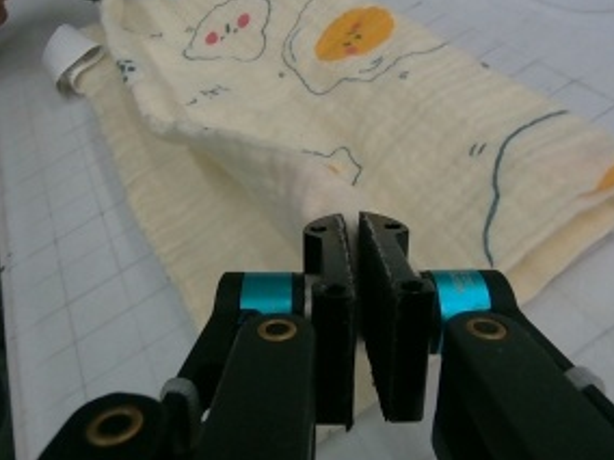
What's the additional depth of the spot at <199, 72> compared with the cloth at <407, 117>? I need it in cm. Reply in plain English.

Just about 7.2 cm.

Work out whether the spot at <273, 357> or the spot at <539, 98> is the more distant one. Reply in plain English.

The spot at <539, 98> is more distant.

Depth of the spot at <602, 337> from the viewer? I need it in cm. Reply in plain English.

About 12.0 cm from the camera.

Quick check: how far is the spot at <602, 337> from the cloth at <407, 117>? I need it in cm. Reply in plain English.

Approximately 10.0 cm.

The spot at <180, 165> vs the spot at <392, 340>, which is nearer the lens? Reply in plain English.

The spot at <392, 340>, by the look of it.

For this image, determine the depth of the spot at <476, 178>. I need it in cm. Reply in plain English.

15.6 cm from the camera.

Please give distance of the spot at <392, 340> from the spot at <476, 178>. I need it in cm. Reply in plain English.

Roughly 9.5 cm.

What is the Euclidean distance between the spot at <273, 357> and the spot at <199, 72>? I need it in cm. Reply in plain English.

They're about 22.1 cm apart.

